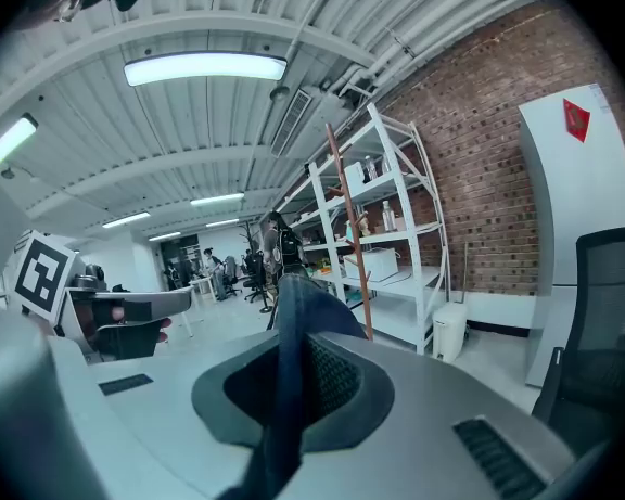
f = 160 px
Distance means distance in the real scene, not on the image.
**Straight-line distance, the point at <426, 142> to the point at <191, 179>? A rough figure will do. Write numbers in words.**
twelve feet

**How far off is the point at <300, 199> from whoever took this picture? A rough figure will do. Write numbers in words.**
nine feet

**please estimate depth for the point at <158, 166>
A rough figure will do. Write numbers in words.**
five feet

